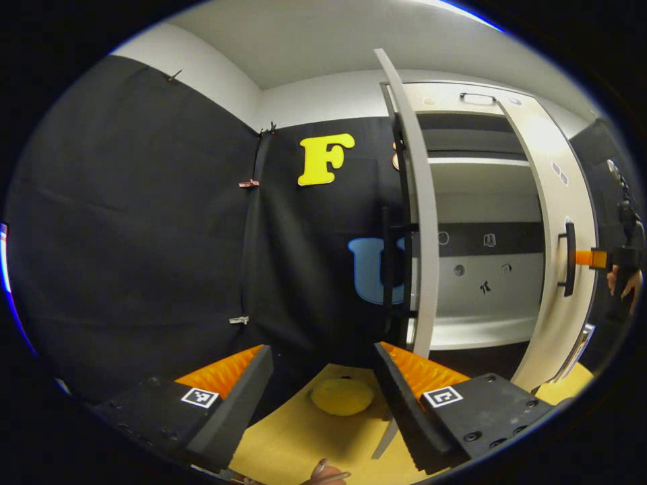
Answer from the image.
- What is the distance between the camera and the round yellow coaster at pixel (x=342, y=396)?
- 20.3 in from the camera.
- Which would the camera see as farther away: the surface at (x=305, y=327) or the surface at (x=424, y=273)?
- The surface at (x=305, y=327) lies farther out.
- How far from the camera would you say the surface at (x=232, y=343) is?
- It's about 32.2 in away.
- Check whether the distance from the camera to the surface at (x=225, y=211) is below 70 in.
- Yes.
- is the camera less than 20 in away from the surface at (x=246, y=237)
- No.
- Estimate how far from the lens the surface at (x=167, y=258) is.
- It's roughly 22.9 in from the lens.
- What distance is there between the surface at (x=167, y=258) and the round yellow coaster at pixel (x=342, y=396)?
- I'd say 30.1 in.
